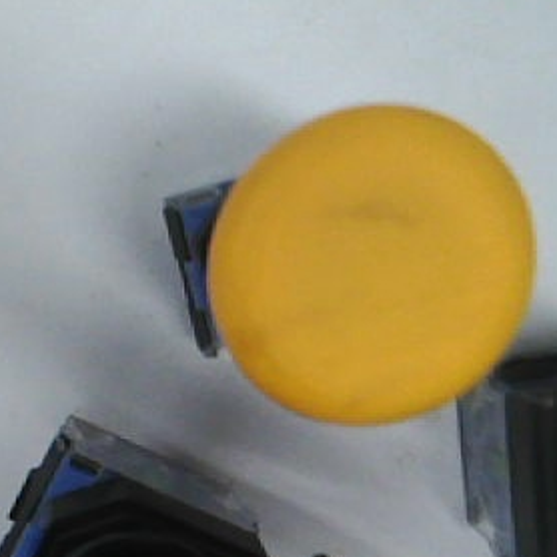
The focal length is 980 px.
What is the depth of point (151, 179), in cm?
18.2
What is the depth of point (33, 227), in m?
0.183
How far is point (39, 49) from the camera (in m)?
0.176
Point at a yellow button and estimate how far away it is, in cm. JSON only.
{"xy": [373, 269], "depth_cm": 11.2}
